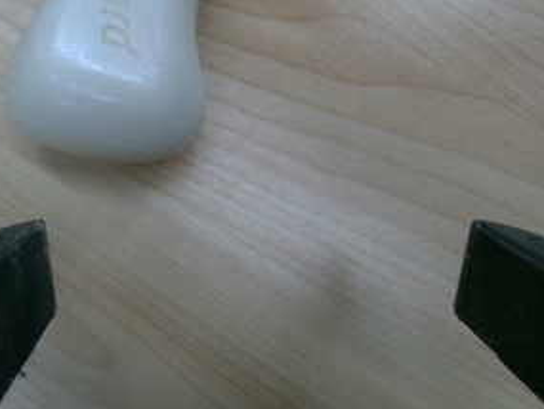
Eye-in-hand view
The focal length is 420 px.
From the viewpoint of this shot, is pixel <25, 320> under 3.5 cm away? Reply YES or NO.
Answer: NO.
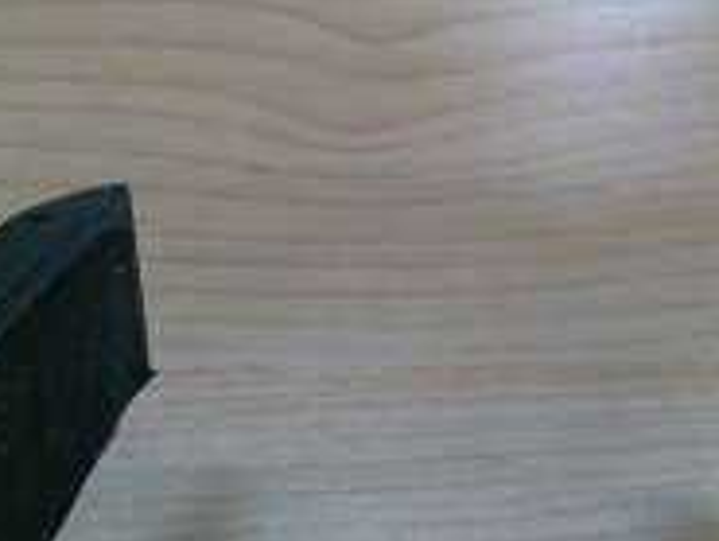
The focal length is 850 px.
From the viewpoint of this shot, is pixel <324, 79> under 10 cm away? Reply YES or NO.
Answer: NO.
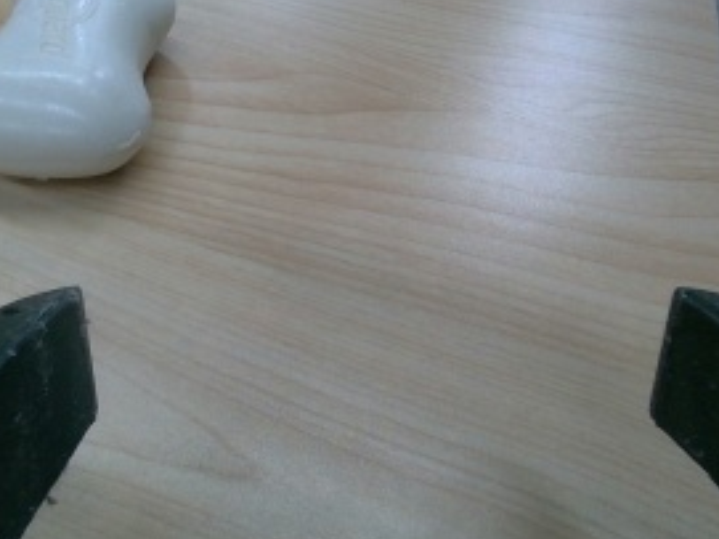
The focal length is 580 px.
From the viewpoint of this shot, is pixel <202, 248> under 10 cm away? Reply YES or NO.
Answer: NO.
